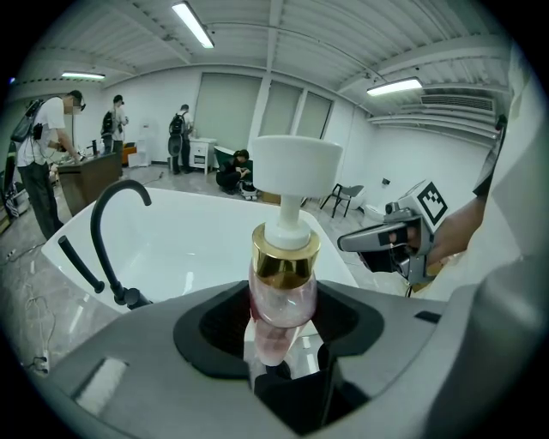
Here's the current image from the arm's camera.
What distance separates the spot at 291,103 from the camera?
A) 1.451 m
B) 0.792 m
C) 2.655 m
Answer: C
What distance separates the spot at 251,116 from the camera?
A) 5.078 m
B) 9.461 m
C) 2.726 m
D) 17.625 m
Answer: C
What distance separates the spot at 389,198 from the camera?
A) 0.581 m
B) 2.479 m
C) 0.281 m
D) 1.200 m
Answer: B
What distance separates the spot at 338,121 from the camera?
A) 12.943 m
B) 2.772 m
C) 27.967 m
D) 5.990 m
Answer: B
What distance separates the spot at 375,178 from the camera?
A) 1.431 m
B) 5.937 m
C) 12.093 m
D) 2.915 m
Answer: D
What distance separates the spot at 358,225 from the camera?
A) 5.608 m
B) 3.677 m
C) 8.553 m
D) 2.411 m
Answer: D
